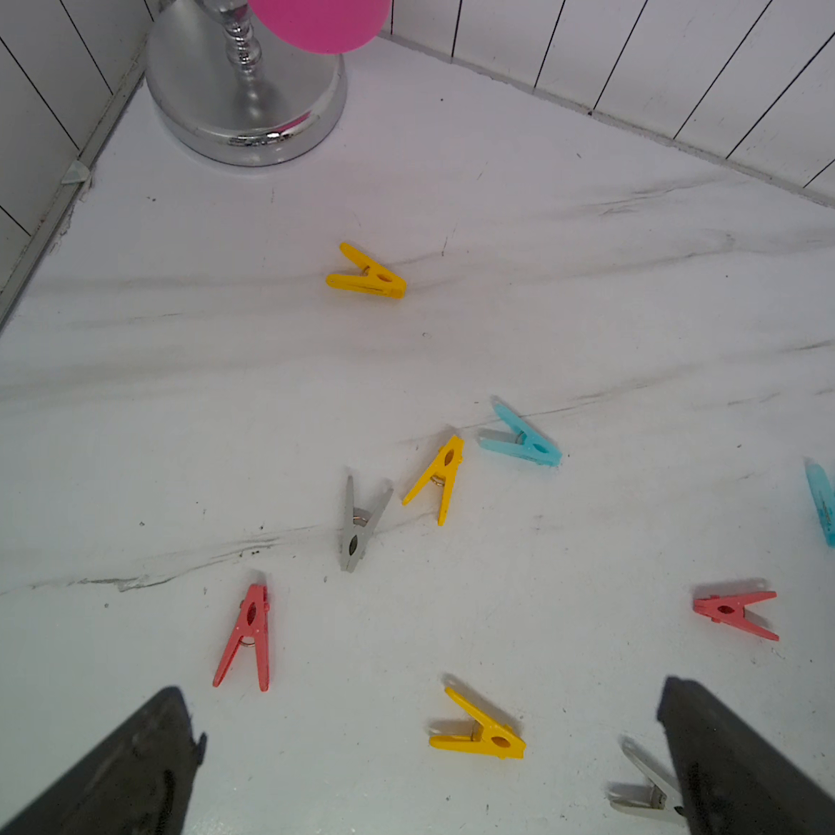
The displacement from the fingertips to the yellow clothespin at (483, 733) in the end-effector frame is 4.3 cm right, 19.0 cm down and 11.5 cm forward.
